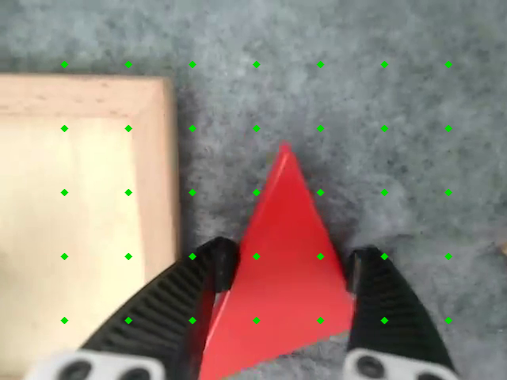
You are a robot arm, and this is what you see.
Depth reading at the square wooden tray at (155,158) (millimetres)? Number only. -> 99
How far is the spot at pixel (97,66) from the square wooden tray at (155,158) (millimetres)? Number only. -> 31
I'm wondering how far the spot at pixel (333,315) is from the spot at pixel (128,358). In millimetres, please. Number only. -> 72
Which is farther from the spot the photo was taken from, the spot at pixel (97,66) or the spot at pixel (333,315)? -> spot at pixel (333,315)
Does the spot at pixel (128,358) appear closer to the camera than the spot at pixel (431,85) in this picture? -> yes
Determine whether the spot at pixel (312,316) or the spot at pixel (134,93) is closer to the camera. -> spot at pixel (134,93)
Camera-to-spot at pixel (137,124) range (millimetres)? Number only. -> 96
